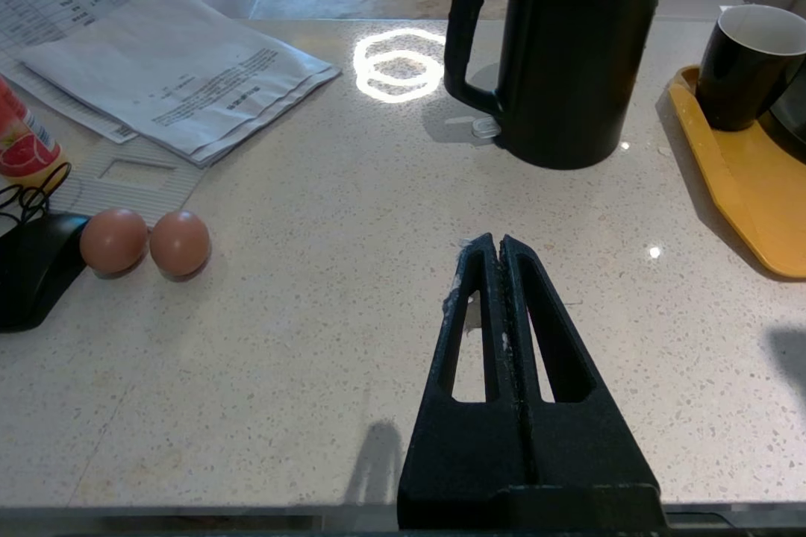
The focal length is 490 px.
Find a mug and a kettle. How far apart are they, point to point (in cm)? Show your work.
Mug: pixel (754, 63), depth: about 44.8 cm
Kettle: pixel (570, 82), depth: about 41.5 cm
Offset in the image plane: about 18.2 cm
Depth offset = 44.8 - 41.5 = 3.3 cm
Straight-line distance = sqrt(offset in the image plane^2 + depth offset^2) = sqrt(18.2^2 + 3.3^2) = 18.5 cm
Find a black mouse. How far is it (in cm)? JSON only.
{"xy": [19, 272], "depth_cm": 38.2}
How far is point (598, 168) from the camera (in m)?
0.490
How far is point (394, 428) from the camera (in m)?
0.340
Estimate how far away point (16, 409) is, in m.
0.344
